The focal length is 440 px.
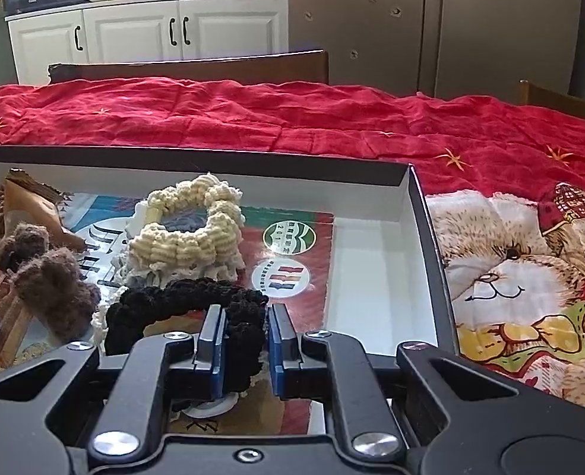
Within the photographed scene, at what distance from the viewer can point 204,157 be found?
10.52 inches

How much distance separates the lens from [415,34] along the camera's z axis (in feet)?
3.750

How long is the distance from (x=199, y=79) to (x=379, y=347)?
561 mm

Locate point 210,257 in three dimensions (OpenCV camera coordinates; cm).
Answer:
(-3.6, 0.9, 19.6)

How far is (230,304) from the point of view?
0.458ft

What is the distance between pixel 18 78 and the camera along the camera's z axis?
1.743 metres

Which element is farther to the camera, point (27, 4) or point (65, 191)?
point (27, 4)

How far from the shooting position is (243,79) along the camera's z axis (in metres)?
0.615

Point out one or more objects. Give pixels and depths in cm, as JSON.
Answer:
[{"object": "red bear-print quilt", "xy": [578, 262], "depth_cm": 24.2}, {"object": "black scrunchie", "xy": [186, 315], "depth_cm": 14.5}]

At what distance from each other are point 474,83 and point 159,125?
1110 millimetres

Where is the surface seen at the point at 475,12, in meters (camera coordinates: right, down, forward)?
(0.541, -0.629, 1.074)

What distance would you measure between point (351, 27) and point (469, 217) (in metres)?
1.070

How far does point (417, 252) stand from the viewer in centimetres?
21.8

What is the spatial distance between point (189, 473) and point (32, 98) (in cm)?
56.0

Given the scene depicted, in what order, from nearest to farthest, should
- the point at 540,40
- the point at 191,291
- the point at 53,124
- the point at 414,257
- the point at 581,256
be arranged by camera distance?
the point at 191,291 < the point at 414,257 < the point at 581,256 < the point at 53,124 < the point at 540,40

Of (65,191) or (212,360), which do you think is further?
(65,191)

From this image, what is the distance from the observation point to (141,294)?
135 millimetres

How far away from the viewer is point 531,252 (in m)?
0.251
